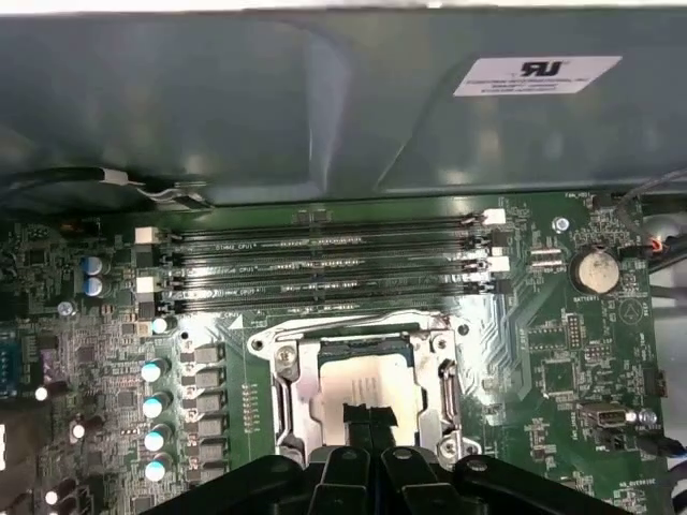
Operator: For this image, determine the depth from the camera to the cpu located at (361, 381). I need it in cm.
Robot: I'd estimate 18.7 centimeters.
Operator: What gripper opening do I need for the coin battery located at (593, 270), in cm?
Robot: roughly 2.3 centimeters
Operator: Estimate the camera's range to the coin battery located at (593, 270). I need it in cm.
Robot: About 20.0 centimeters from the camera.
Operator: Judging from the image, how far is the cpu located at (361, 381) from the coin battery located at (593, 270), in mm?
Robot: Around 121 millimeters.
